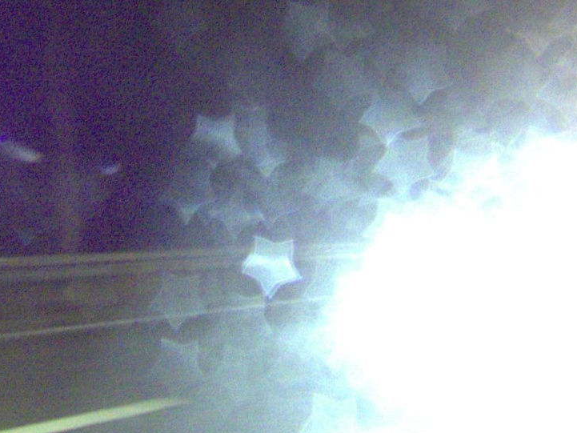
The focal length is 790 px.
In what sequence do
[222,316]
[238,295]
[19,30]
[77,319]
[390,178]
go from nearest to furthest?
[77,319] < [222,316] < [238,295] < [390,178] < [19,30]

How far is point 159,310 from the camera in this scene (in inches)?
407

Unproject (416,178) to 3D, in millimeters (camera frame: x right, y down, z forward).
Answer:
(3482, -1032, 22906)

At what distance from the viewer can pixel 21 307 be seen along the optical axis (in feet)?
34.9

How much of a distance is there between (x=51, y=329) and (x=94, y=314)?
2.40 ft

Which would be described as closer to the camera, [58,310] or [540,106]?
[58,310]

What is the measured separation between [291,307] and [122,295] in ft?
8.42

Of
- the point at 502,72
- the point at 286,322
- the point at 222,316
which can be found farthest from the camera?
the point at 502,72

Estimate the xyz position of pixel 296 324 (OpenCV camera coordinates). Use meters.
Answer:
(0.07, 1.28, 9.90)

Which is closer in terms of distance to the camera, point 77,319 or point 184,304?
point 77,319

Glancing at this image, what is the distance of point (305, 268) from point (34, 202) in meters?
12.7

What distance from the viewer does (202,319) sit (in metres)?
10.1

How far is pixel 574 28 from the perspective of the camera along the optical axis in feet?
108

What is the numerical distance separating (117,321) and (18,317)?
1209mm

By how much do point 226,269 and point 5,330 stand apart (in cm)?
557

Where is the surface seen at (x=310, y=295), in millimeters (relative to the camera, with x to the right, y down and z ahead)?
(310, 1175, 12461)

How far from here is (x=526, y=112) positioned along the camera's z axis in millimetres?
61406

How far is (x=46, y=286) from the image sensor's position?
11.6 metres

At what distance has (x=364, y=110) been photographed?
1637 inches

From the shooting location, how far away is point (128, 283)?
13.3 metres

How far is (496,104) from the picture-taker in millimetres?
61904

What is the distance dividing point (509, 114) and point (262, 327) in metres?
46.5

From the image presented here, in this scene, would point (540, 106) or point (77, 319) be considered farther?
point (540, 106)
